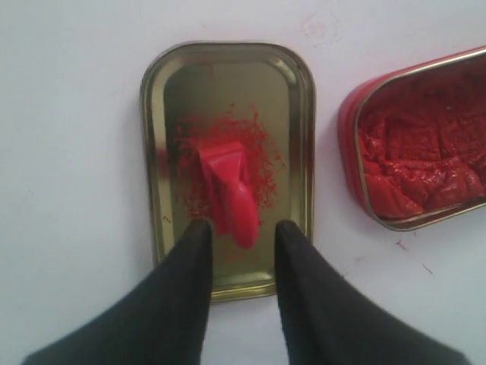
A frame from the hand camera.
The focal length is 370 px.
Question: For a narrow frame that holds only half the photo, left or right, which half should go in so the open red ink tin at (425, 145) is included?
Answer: Right

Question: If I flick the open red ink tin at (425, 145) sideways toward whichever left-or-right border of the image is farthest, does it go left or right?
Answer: Left

